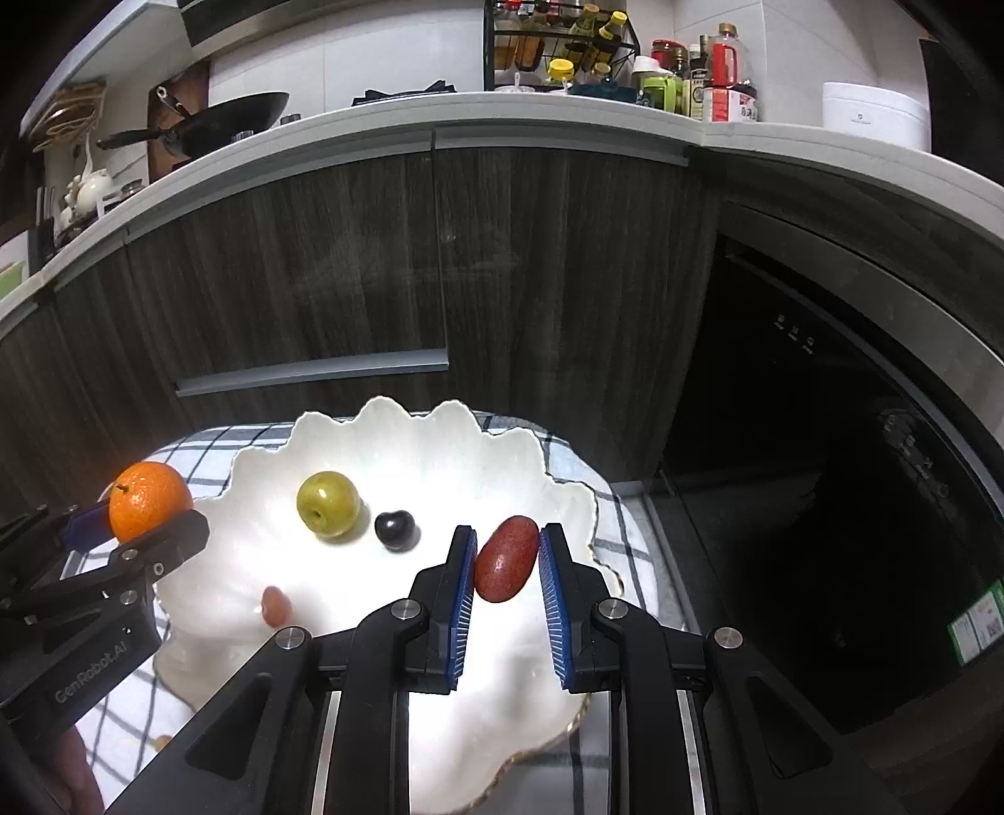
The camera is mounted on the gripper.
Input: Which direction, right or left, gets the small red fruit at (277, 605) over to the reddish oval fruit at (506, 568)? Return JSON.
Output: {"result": "right"}
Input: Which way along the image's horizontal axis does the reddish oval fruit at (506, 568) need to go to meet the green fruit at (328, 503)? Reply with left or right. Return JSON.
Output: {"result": "left"}
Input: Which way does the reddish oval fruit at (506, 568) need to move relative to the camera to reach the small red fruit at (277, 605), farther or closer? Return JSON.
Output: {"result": "farther"}
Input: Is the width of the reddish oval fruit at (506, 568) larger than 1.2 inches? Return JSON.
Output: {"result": false}
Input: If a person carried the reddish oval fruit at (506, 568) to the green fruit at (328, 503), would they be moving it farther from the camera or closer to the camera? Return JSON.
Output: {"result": "farther"}
